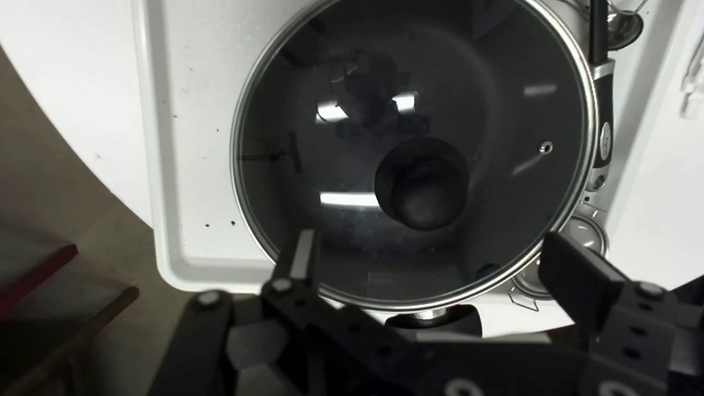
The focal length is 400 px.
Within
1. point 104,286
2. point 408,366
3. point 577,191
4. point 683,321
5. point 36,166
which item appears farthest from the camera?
point 104,286

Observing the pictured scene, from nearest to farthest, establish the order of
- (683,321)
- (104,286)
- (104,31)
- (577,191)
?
(683,321), (577,191), (104,31), (104,286)

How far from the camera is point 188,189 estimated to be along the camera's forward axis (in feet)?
1.320

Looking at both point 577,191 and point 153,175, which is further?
point 153,175

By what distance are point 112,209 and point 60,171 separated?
0.545 ft

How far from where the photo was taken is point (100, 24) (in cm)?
34.0

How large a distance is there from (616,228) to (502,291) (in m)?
0.128

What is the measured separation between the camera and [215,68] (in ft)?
1.178

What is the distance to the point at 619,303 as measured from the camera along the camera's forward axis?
10.5 cm

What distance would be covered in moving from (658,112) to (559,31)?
0.186 metres

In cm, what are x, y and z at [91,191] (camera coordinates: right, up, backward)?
(-76.0, 2.5, -117.2)

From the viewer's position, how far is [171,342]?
0.300ft

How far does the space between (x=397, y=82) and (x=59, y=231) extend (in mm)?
1279

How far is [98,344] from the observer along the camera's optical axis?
1.389 m

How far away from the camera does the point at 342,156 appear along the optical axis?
378 mm

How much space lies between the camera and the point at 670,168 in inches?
15.17

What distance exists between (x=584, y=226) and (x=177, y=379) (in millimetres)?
389

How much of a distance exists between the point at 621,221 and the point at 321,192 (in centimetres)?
30.2

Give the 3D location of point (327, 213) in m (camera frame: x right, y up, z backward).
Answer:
(-0.025, -0.013, -0.389)

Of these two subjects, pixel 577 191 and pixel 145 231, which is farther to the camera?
pixel 145 231

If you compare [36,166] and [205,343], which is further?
[36,166]

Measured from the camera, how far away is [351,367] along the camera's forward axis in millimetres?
86

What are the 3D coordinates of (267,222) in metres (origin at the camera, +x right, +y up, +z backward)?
(-0.069, -0.018, -0.323)
